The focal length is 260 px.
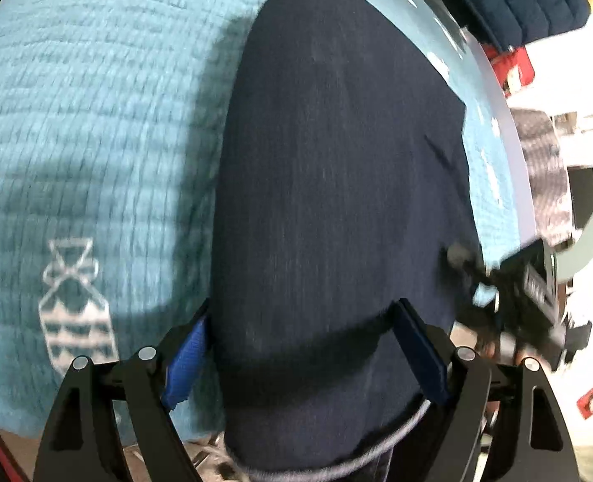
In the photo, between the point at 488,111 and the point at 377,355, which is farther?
the point at 488,111

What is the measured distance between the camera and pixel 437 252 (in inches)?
7.33

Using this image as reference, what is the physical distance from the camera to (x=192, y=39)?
11.8 cm

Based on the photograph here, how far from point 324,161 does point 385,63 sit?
0.124m

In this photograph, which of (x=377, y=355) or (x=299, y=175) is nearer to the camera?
(x=299, y=175)

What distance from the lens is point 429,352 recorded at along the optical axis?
77 millimetres

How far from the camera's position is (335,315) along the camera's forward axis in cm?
11.6

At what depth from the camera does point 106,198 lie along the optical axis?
94mm

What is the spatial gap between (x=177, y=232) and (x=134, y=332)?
5.3cm

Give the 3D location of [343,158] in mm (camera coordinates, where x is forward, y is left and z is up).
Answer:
(122, -23, 41)

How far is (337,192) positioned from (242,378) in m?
0.095

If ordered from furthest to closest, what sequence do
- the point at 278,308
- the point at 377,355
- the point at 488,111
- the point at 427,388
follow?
the point at 488,111 → the point at 377,355 → the point at 278,308 → the point at 427,388

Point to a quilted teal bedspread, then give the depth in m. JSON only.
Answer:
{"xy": [97, 139], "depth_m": 0.090}

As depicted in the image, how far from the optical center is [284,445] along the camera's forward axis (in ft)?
0.337

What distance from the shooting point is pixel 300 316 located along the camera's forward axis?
0.108 meters

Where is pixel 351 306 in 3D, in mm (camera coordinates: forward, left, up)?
(120, -27, -32)

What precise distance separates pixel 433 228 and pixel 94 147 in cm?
22.8

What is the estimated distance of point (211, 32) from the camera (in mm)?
125
